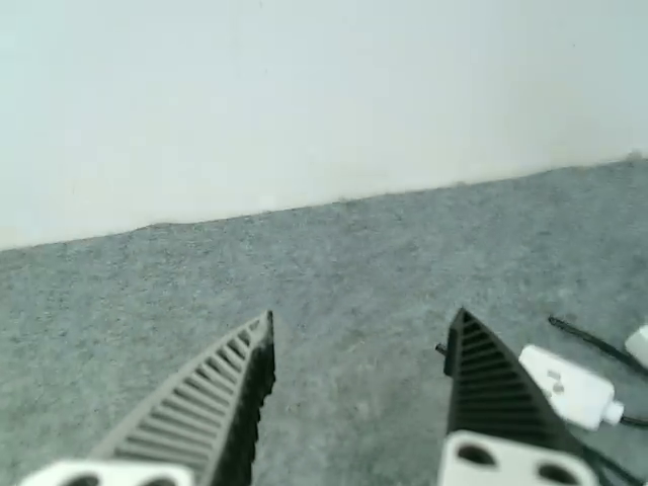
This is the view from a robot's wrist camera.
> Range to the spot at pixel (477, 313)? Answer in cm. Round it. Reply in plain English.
The camera sees the spot at pixel (477, 313) at a depth of 33 cm.
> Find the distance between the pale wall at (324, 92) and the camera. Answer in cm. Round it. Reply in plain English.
The camera is separated from the pale wall at (324, 92) by 40 cm.
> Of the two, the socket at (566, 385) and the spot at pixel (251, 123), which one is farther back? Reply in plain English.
Between the socket at (566, 385) and the spot at pixel (251, 123), the more distant from the lens is the spot at pixel (251, 123).
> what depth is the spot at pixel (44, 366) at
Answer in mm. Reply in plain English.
From where the picture was taken, the spot at pixel (44, 366) is about 326 mm away.
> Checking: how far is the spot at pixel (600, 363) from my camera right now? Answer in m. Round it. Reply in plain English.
The z-distance from the camera to the spot at pixel (600, 363) is 0.29 m.
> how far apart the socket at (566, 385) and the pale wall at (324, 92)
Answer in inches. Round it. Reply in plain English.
The socket at (566, 385) and the pale wall at (324, 92) are 11 in apart.
